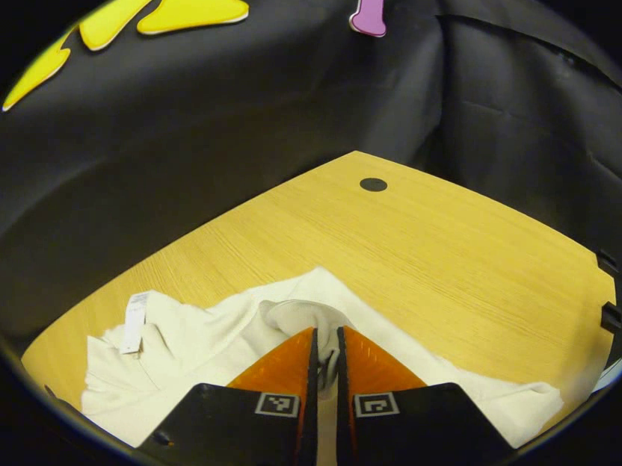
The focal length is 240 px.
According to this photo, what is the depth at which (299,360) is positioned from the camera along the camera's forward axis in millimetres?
98

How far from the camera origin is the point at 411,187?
0.458 m

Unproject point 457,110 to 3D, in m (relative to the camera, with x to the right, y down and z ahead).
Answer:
(0.465, -0.459, 0.576)

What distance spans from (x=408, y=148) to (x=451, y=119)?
0.205 meters

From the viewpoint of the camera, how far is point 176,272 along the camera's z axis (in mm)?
301

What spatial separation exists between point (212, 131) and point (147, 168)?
0.376ft

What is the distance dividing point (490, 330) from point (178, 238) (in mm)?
472

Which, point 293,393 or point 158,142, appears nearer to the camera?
point 293,393

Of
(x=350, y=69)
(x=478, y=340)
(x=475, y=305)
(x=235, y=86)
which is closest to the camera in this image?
(x=478, y=340)

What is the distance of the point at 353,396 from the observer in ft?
0.215

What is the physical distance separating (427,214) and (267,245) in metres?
0.274

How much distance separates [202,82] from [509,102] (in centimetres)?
78.2

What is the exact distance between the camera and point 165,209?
31.6 centimetres

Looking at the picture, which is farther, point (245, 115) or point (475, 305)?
point (245, 115)

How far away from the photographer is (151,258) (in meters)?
0.321

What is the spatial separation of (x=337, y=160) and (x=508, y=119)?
56.4 cm

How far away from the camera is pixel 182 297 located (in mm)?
268

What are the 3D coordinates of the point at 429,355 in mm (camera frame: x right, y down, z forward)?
(107, 131, 174)

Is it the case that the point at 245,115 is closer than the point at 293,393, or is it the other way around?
the point at 293,393

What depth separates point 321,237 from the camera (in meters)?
0.347

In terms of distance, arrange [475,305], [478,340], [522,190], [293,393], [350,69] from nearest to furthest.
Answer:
1. [293,393]
2. [478,340]
3. [475,305]
4. [350,69]
5. [522,190]

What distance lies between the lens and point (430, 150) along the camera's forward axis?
72.3cm

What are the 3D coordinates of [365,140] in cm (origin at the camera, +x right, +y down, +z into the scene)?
(14.2, -28.7, 59.0)
